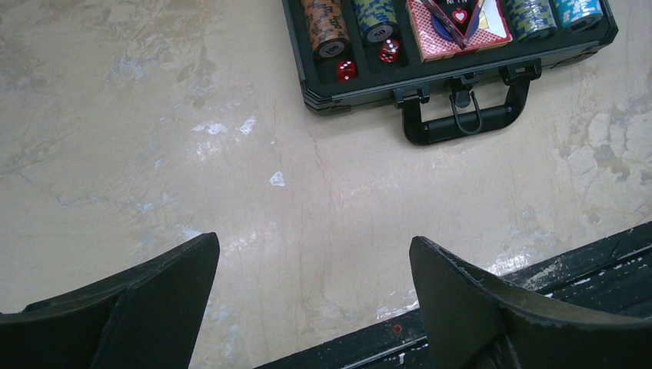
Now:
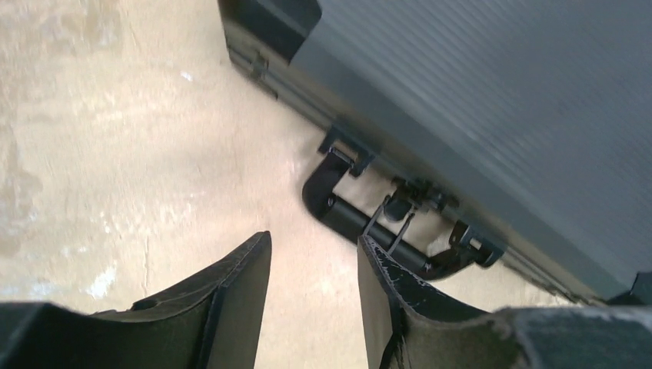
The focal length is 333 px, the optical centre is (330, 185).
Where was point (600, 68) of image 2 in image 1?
out of view
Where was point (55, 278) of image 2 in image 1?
[222, 121]
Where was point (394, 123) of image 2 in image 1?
out of view
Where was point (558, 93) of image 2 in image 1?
out of view
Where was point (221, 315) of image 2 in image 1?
on the gripper
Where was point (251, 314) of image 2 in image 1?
on the gripper
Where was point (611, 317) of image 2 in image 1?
on the gripper
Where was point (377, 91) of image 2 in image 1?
out of view
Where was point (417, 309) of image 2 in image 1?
on the gripper
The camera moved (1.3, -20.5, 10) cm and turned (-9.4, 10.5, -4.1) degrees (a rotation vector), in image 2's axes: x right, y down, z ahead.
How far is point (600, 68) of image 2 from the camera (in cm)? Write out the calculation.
Same point in image 1: out of view, so can't triangulate
Estimated depth ≈ 19.4 cm
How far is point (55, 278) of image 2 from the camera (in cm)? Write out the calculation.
Same point in image 1: (222, 121)
Lens distortion: small
With the camera's turn undone = (222, 121) rotated by (9.4, -10.5, 4.1) degrees = (149, 43)
Shift in y = 43 − 278 = -235 px
Pixels from centre = 43 − 185 = -142 px
Depth = (focal length × move down − pixels from centre × move ahead) ÷ shift = (333 × (-20.5) − (-142) × 10) ÷ (-235) = (-6826.5 − (-1420)) ÷ (-235) = -5406.5 ÷ (-235) = 23.0 cm
